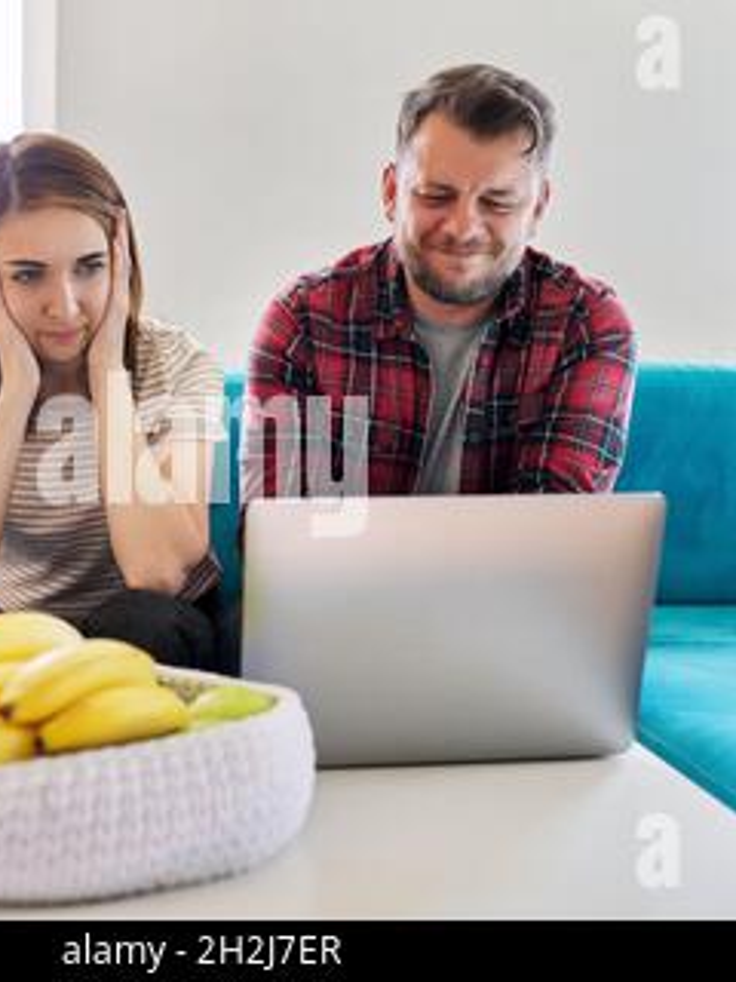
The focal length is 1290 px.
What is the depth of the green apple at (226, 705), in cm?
72.2
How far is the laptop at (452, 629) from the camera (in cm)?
87.8
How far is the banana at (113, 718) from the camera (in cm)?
65.4
